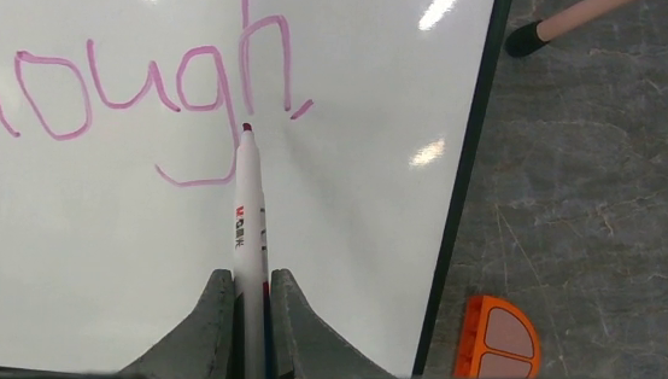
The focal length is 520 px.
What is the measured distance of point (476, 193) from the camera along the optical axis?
1.233 feet

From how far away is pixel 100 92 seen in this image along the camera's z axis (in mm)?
209

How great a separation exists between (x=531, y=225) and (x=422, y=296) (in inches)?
5.61

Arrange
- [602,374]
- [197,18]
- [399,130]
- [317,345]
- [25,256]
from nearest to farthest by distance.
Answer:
1. [317,345]
2. [197,18]
3. [399,130]
4. [25,256]
5. [602,374]

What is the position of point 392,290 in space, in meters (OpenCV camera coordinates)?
(0.028, 0.050, 0.263)

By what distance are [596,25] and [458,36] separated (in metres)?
0.26

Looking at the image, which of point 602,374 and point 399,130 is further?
point 602,374

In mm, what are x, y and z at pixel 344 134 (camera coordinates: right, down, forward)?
(3, -22, 219)

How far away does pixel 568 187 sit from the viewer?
38.0cm

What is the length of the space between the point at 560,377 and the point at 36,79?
0.35m

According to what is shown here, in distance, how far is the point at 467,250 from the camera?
0.36 metres

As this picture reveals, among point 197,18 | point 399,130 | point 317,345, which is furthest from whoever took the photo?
point 399,130

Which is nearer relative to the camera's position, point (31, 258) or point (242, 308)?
point (242, 308)

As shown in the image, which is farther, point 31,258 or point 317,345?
point 31,258

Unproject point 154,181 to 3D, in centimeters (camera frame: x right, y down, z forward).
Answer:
(-8.2, -0.4, 23.1)

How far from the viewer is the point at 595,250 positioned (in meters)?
0.37

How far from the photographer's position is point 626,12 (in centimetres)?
41.5

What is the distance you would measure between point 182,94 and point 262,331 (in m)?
0.14

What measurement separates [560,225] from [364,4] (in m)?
0.25

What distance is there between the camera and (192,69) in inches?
8.05

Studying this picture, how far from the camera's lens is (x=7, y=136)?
21.9 cm

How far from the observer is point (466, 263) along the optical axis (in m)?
0.36

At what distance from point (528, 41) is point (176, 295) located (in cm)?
29.3
